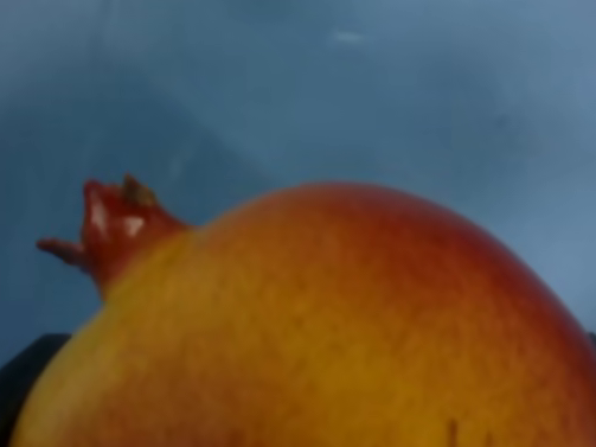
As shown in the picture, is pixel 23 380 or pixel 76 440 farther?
pixel 23 380

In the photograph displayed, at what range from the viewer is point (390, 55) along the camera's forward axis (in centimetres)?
18.6

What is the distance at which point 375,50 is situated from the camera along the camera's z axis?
0.610 feet

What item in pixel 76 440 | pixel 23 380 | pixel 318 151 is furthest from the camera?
pixel 318 151

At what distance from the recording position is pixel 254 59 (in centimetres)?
18.2

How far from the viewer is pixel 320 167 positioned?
18.6cm

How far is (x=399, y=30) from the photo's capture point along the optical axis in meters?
0.183

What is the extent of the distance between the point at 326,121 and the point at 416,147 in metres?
0.025

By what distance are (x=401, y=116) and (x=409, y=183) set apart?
0.018m

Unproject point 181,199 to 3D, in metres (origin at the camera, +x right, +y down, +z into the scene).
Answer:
(-0.030, -0.006, 0.183)

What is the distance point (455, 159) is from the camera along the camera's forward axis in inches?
7.35

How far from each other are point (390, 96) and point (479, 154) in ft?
0.091

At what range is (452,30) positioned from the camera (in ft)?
0.592

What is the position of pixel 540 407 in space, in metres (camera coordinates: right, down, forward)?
(0.027, 0.020, 0.080)

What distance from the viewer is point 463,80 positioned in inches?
7.26

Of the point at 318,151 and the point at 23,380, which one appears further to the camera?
the point at 318,151

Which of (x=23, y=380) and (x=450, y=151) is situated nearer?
(x=23, y=380)

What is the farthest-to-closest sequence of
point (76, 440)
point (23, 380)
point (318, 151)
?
point (318, 151)
point (23, 380)
point (76, 440)

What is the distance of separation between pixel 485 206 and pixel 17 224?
11.4 cm

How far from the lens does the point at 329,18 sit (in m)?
0.183

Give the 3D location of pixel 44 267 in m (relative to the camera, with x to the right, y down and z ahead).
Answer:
(-0.059, 0.010, 0.168)

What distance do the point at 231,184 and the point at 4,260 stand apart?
57mm

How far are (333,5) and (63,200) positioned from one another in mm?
82
